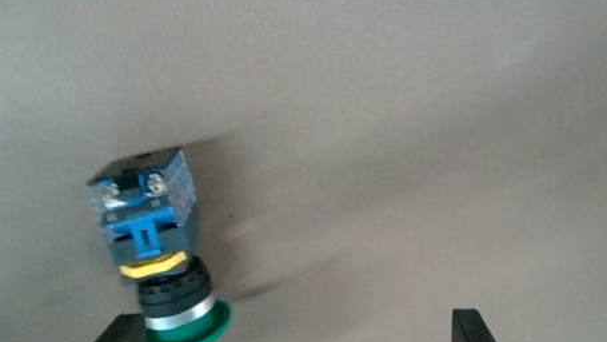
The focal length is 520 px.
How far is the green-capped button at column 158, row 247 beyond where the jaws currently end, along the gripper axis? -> 1.2 inches.
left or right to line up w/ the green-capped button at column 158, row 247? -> Left.
